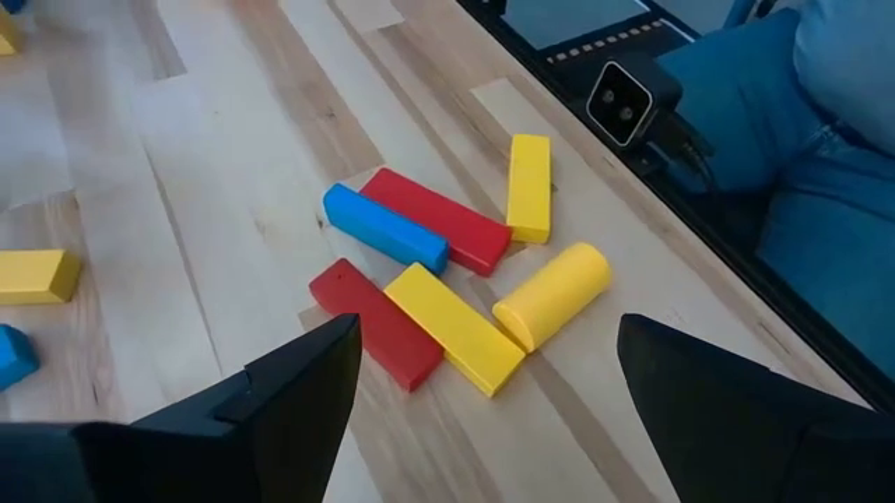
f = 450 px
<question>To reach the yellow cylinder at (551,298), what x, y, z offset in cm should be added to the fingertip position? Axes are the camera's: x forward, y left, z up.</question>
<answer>11.1, -3.9, -0.1</answer>
